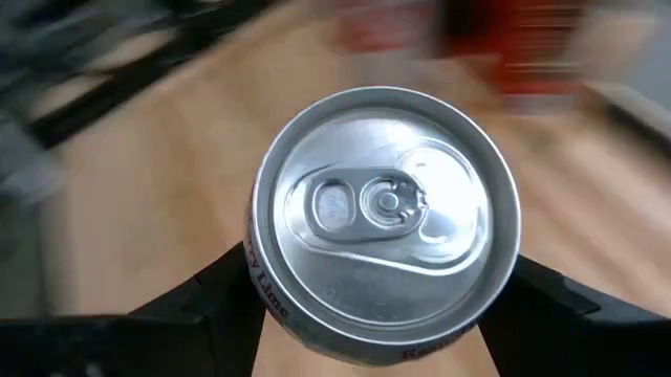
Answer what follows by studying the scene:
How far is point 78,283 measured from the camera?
1.597 feet

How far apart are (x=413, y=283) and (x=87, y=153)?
0.72 m

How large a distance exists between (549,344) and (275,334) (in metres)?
0.37

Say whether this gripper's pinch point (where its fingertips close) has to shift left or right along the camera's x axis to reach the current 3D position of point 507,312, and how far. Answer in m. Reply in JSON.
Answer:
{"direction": "right", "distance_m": 0.028}

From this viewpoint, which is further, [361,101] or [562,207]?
[562,207]

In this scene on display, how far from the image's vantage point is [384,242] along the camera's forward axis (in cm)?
7.9

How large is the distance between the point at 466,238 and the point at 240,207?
430 mm

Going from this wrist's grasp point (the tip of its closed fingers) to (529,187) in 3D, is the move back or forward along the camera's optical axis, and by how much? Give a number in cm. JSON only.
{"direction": "forward", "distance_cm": 27.7}

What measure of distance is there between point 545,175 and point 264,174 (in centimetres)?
39.7

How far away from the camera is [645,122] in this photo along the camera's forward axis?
37.6 cm

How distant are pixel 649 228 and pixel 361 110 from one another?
399 millimetres

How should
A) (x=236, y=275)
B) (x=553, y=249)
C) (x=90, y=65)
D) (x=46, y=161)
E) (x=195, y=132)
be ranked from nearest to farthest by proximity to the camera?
1. (x=236, y=275)
2. (x=553, y=249)
3. (x=195, y=132)
4. (x=46, y=161)
5. (x=90, y=65)

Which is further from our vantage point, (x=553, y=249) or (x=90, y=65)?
(x=90, y=65)

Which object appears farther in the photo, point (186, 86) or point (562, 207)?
point (186, 86)

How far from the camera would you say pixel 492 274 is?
0.254 feet

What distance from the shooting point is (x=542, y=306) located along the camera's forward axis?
0.07m

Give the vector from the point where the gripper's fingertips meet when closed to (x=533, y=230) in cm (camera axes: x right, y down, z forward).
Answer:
(19.5, 2.7, 25.7)

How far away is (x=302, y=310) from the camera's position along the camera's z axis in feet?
0.24

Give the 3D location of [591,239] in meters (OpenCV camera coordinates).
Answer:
(0.258, 0.052, 0.348)

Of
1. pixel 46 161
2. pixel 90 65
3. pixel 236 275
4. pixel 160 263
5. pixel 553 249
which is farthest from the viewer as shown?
pixel 90 65

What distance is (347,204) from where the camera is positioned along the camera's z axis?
0.08 m

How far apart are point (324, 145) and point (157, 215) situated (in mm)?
502

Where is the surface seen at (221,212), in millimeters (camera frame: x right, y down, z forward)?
(-172, 32, 479)

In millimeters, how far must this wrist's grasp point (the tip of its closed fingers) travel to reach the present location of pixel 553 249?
325

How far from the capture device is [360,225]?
3.11 inches

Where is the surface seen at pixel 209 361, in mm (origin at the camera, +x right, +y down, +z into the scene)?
(-24, 31, 61)

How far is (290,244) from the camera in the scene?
0.08m
